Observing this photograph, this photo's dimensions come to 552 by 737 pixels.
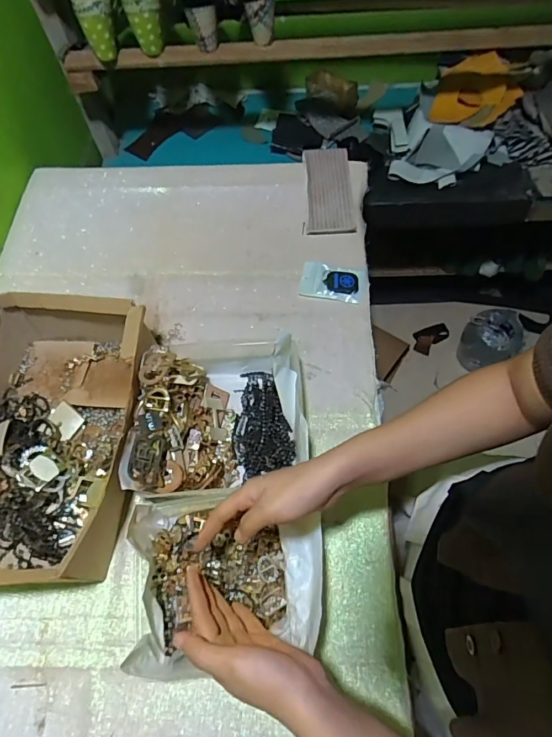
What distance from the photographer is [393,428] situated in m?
0.396

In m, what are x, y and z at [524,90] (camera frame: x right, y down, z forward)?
(0.507, -0.565, 0.894)

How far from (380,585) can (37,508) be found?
404 mm

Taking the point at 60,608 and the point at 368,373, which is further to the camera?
the point at 368,373

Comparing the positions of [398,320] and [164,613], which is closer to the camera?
[164,613]

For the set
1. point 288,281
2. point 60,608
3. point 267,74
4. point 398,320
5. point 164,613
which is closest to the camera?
point 164,613

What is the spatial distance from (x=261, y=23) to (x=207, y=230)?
35.2 centimetres

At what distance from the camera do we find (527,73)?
899 mm

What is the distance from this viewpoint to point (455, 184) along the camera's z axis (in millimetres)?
901

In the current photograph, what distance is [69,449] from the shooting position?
56.9cm

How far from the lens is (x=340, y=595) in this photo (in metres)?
0.500

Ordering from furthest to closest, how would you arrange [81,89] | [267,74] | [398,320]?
[398,320] > [267,74] > [81,89]

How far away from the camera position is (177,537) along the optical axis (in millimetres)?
491

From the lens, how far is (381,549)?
51.5 centimetres

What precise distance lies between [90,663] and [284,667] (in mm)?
272

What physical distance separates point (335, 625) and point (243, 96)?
113.5cm

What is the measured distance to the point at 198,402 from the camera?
1.907ft

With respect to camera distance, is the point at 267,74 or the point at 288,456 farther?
the point at 267,74

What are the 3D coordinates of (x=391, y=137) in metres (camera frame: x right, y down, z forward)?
(0.241, -0.479, 0.913)

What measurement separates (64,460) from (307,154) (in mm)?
617

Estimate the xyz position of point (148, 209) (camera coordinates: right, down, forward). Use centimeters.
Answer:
(-22.0, -27.6, 76.0)

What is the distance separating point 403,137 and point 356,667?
925 mm

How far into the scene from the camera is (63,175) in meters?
0.773
